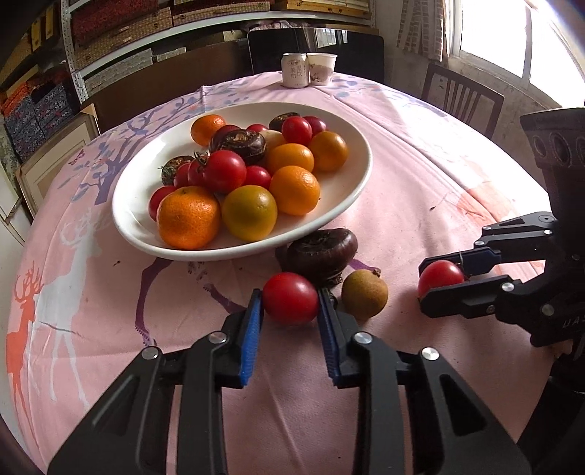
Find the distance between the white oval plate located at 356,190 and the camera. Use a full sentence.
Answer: The white oval plate located at 356,190 is at a depth of 146 millimetres.
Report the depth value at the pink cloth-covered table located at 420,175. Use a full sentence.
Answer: From where the picture was taken, the pink cloth-covered table located at 420,175 is about 213 millimetres away.
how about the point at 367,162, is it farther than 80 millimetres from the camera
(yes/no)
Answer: Yes
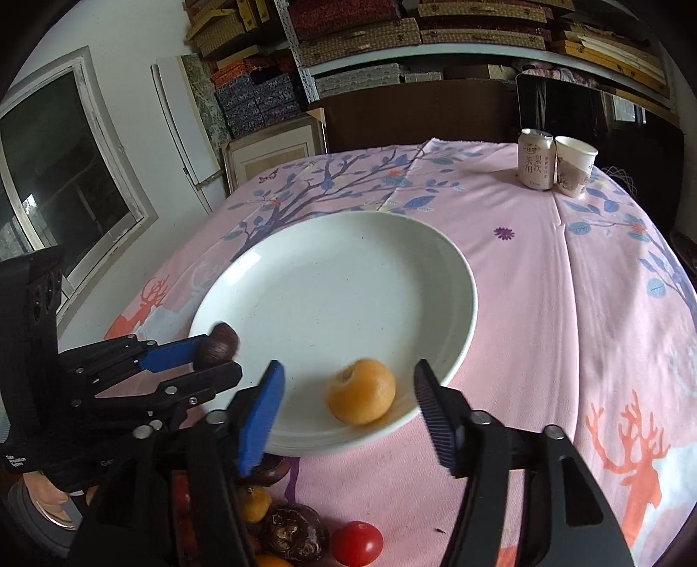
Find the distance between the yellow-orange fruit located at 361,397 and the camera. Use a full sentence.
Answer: The yellow-orange fruit located at 361,397 is at a depth of 142 millimetres.
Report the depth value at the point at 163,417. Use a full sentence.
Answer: From where the picture was taken, the point at 163,417 is about 95 millimetres away.
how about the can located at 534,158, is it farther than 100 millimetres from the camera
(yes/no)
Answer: Yes
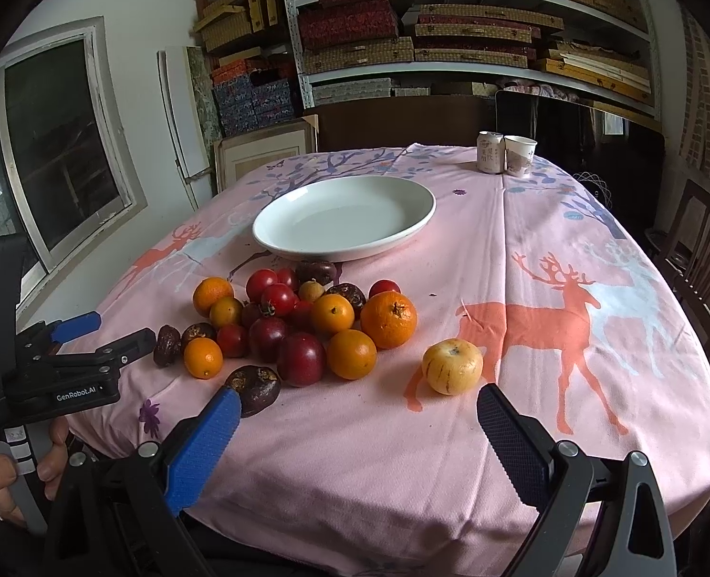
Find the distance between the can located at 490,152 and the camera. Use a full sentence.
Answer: The can located at 490,152 is at a depth of 538 millimetres.
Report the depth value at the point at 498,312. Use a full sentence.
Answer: From where the picture was taken, the point at 498,312 is about 249 millimetres away.
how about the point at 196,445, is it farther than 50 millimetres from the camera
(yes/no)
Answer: Yes
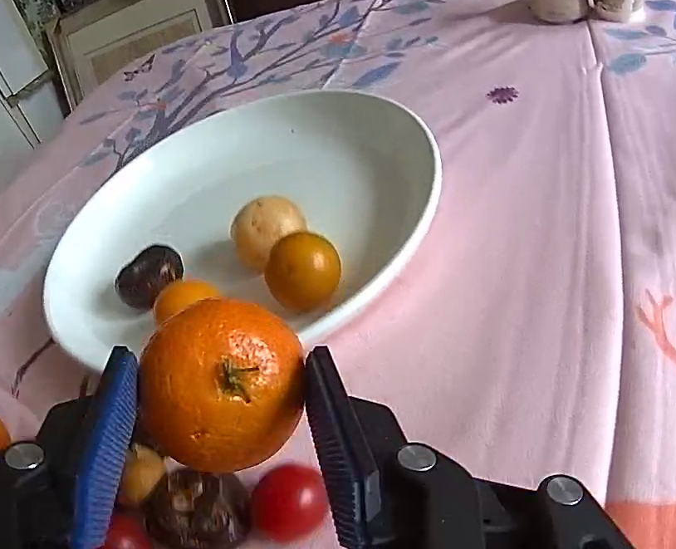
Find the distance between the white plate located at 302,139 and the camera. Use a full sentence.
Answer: The white plate located at 302,139 is at a depth of 372 millimetres.
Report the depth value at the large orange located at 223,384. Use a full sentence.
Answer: From where the picture was taken, the large orange located at 223,384 is about 113 millimetres away.
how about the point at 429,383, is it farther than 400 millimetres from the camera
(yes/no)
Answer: No
